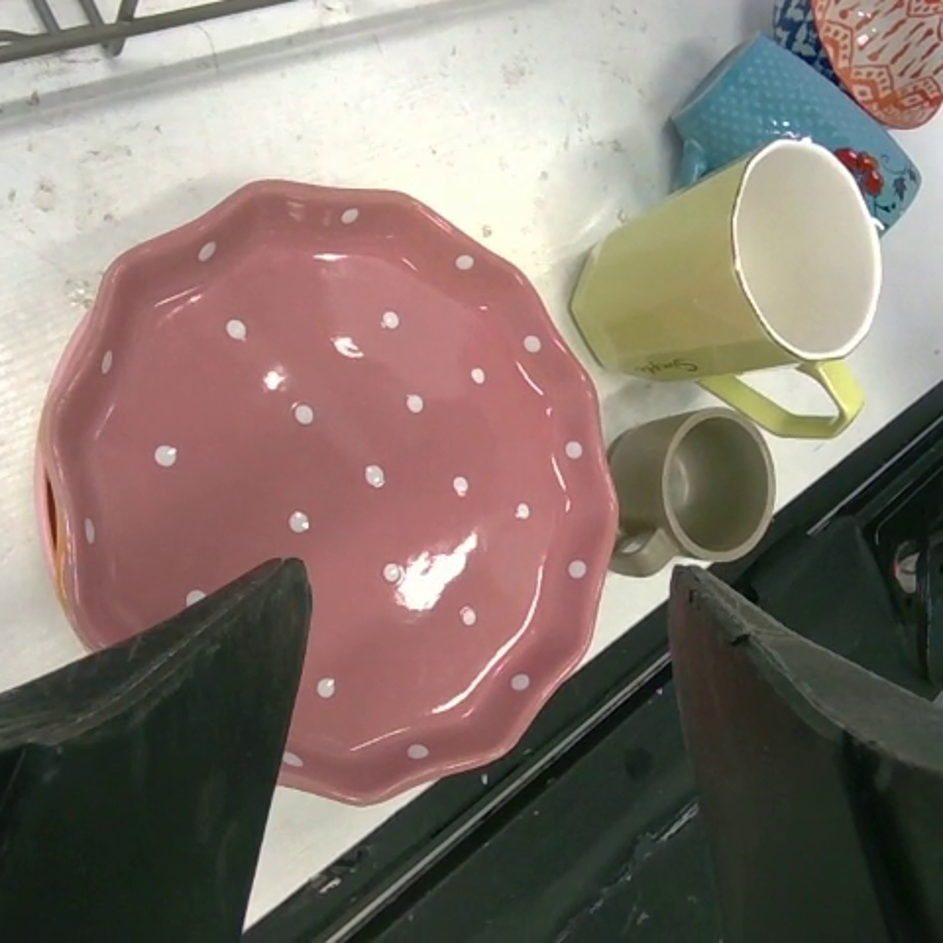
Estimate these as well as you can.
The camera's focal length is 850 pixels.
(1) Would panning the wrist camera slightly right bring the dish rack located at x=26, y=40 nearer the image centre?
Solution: no
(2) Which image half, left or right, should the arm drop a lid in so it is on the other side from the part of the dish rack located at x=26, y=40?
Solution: right
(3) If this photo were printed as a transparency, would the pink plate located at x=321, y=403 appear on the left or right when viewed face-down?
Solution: right
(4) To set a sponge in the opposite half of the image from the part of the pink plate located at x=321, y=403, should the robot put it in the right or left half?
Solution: right
